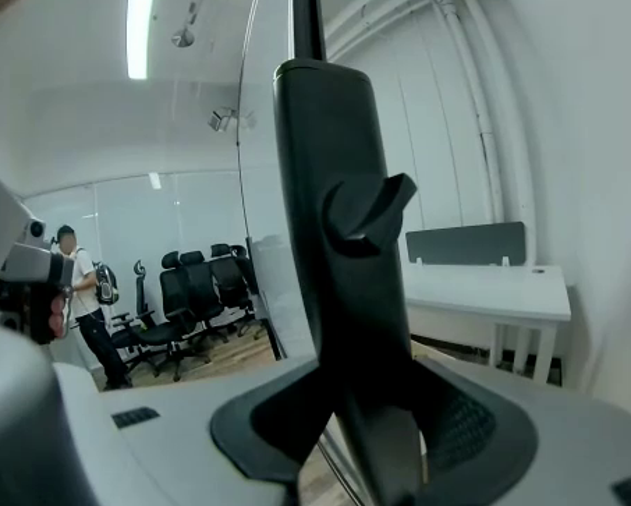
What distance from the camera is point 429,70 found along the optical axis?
42.00 inches

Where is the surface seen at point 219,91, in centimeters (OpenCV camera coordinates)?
(-181.1, -275.7, 315.9)

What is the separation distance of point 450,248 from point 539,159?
0.792m

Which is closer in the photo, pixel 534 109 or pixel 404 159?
pixel 534 109

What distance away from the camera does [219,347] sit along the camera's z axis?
8.566 ft

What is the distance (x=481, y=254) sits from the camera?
3.393 feet

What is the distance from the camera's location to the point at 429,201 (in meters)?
1.319

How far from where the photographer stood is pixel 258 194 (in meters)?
1.052

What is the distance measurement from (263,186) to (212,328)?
2.721 metres

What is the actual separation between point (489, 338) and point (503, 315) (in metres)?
1.012

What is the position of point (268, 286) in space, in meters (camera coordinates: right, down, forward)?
(-0.251, 0.173, 1.119)

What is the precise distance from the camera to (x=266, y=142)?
905 millimetres

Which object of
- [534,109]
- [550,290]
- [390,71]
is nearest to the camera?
[550,290]

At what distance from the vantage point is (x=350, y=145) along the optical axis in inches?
3.08

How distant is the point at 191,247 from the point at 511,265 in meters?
3.809

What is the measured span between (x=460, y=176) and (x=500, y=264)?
2.039ft

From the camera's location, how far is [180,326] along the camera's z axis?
2106 millimetres

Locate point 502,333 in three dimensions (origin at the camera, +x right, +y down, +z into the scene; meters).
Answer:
(1.250, 0.572, 1.016)

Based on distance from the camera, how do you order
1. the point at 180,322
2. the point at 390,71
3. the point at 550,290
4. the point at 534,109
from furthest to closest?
1. the point at 180,322
2. the point at 390,71
3. the point at 534,109
4. the point at 550,290

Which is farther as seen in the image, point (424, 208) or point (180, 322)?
point (180, 322)

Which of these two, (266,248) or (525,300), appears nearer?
(525,300)

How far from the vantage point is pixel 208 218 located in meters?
3.277

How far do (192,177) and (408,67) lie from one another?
10.761ft
